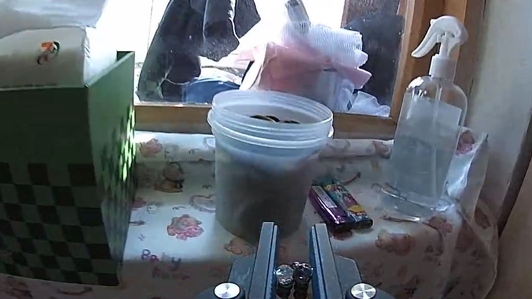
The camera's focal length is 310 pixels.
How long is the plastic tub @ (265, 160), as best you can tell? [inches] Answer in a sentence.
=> The estimate for the length of the plastic tub @ (265, 160) is 5.0 inches.
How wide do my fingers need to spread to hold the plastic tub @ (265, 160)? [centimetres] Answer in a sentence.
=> The plastic tub @ (265, 160) has a width of 7.8 centimetres.
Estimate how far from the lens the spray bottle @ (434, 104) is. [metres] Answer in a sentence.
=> In camera coordinates, the spray bottle @ (434, 104) has a depth of 0.287 metres.
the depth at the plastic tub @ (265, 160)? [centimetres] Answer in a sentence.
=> Measured from the camera, the plastic tub @ (265, 160) is 21.6 centimetres away.
